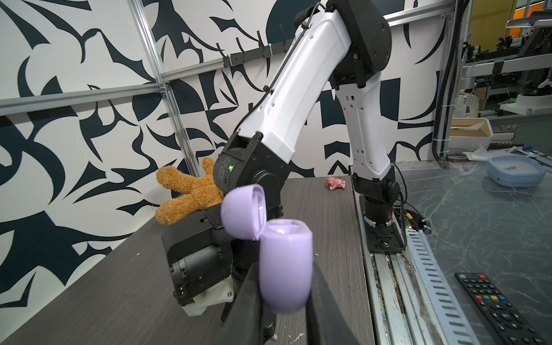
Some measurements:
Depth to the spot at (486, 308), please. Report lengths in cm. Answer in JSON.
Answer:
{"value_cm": 28.2}
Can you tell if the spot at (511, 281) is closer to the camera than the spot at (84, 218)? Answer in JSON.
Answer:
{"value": true}
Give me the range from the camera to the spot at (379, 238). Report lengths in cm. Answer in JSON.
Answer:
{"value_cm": 43.1}
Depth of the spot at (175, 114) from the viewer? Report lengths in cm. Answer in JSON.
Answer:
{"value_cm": 86.2}
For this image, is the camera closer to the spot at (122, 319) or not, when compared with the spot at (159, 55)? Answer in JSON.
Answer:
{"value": true}
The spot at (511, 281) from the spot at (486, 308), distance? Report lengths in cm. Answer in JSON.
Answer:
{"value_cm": 8.9}
